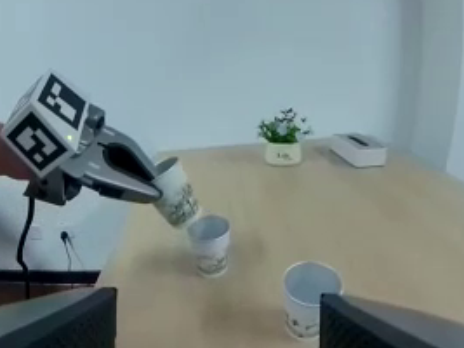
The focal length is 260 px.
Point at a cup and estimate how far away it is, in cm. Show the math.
Position in the image: (207, 237)
Opposite edges: (208, 214), (208, 277)
Size in the image = 277 - 214 = 63 px
Physical size ≈ 11.0 cm
Depth = focal length * physical size / size in the image = 260 * 11.0 / 63 = 45.4 cm
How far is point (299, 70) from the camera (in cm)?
102.5
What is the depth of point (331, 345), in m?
0.074
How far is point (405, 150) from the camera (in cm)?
117.1
